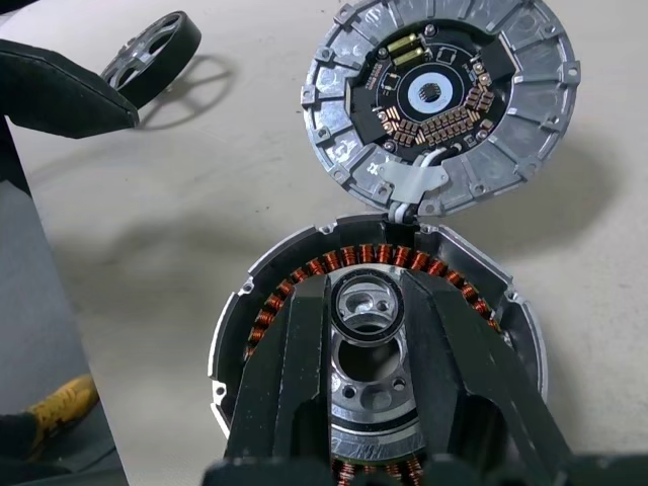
Q: what depth is the spot at (404, 247) at
A: 131 millimeters
B: 76 millimeters
C: 226 millimeters
A: A
Q: distance from camera to the spot at (553, 92)?
A: 127 millimeters
B: 82 millimeters
A: A
Q: Nearer to camera: the spot at (203, 44), or the spot at (264, 131)?
A: the spot at (264, 131)
B: the spot at (203, 44)
A: A
Q: From where this photo was taken, how far away is the spot at (239, 329)?
A: 124 millimeters
B: 189 millimeters
A: A
Q: Say the depth of the spot at (470, 357).
A: 67 millimeters
B: 16 millimeters
C: 32 millimeters
A: A
Q: Depth estimate for the spot at (322, 243), please.
A: 133 millimeters
B: 267 millimeters
C: 66 millimeters
D: 33 millimeters
A: A
